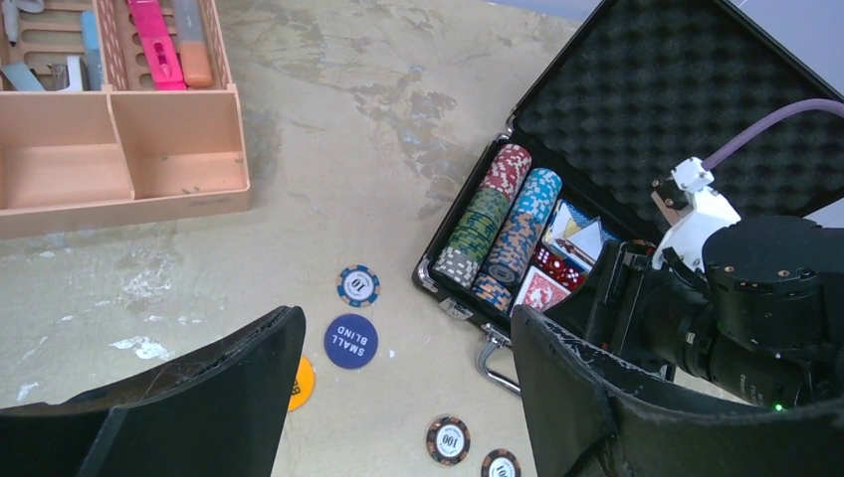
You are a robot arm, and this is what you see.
What's the along-axis gap between the gripper tips and the case lid near (647, 89)? Use a full sentence.
In the gripper's forward direction, the gap from the tips to the case lid near (647, 89) measures 30.3 cm.
State whether the case lid near (647, 89) appears left or right of the gripper. Use a full sentence.
Compared with the jaws, the case lid near (647, 89) is off to the right.
